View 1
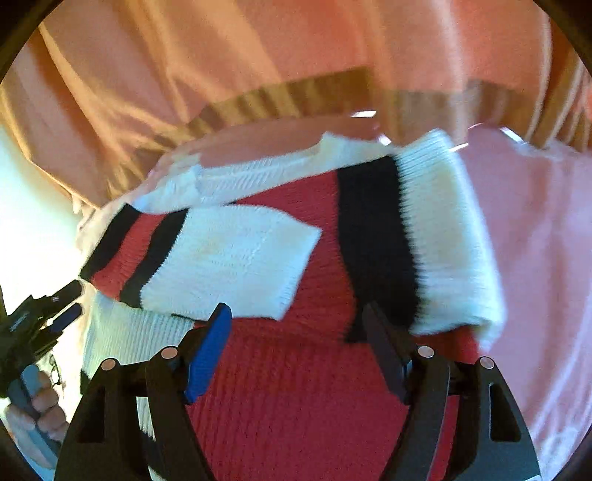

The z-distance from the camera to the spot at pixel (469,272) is 4 inches.
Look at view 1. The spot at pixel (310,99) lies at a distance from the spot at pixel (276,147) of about 3 inches.
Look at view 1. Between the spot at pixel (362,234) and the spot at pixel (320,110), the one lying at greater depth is the spot at pixel (320,110).
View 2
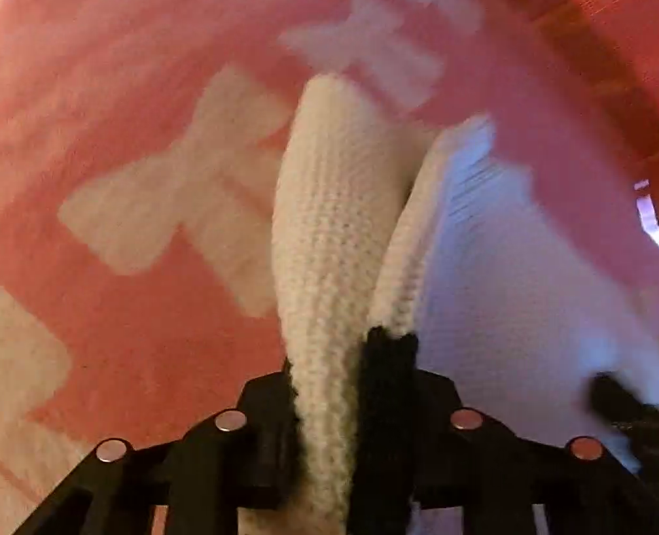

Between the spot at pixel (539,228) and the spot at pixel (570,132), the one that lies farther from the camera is the spot at pixel (570,132).
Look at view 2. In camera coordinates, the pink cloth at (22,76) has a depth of 5 inches.
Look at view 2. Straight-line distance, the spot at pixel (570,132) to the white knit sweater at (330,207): 12 inches.
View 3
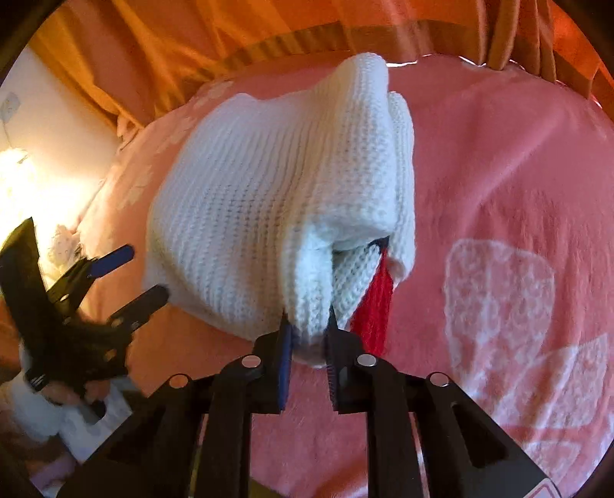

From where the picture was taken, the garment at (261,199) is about 6 inches away.
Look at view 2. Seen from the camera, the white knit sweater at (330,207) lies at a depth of 5 inches.
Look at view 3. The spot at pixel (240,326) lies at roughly 5 inches from the camera.
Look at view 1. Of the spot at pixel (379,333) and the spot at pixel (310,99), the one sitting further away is the spot at pixel (310,99).
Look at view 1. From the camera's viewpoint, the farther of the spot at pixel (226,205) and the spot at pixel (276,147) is the spot at pixel (276,147).
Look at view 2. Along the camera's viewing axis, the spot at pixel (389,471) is 3 inches out.
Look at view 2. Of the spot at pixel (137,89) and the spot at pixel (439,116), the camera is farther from the spot at pixel (439,116).
